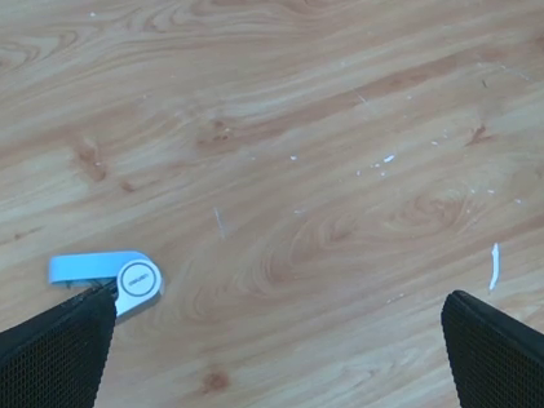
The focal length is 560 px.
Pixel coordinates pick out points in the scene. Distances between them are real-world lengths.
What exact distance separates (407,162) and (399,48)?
96 mm

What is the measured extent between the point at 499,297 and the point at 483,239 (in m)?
0.042

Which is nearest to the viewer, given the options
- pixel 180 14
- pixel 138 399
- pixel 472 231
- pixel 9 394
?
pixel 9 394

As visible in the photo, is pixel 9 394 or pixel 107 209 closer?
pixel 9 394

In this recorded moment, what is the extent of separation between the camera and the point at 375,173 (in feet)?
1.320

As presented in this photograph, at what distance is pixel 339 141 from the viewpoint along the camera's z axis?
1.337ft

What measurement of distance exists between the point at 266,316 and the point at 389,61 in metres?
0.219

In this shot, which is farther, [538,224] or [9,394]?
[538,224]

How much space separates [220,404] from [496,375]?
0.855 ft

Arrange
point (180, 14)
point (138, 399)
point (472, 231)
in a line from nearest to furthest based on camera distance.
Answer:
point (138, 399) < point (472, 231) < point (180, 14)

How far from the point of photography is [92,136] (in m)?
0.389

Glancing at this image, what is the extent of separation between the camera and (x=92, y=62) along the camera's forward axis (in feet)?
1.334

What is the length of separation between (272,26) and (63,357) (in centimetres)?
36.3

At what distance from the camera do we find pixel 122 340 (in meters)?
0.348

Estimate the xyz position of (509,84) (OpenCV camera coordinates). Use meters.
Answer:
(0.187, -0.094, 0.439)

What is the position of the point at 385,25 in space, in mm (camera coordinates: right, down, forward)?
(90, -141, 444)

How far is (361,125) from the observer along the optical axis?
1.356 feet

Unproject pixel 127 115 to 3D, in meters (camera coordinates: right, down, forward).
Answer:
(-0.102, -0.062, 0.396)

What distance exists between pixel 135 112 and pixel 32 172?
80mm

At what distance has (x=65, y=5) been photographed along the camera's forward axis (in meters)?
0.419

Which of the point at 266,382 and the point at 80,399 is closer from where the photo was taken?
the point at 80,399

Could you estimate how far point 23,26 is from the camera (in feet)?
1.344

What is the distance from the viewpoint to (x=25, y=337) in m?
0.103
